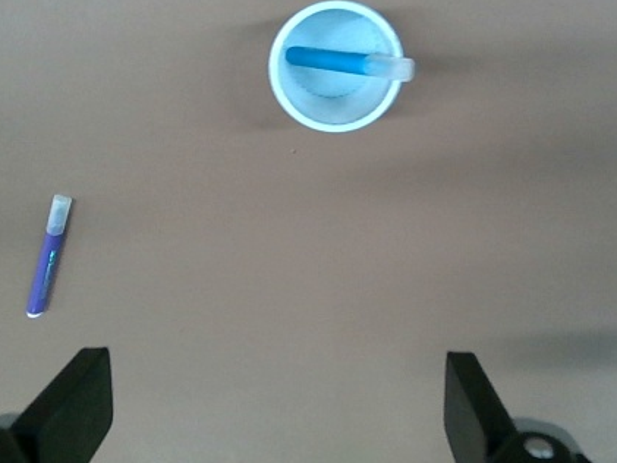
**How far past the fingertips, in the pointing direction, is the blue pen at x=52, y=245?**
Approx. 35.7 cm.

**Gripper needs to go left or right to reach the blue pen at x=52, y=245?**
Easy: left.

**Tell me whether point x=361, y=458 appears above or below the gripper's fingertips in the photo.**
In the photo, point x=361, y=458 is below the gripper's fingertips.

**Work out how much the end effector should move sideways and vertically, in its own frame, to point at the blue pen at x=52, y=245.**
Shift 23.6 cm to the left and 6.0 cm down.

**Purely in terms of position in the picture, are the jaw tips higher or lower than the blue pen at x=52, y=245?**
The jaw tips are lower in the picture.

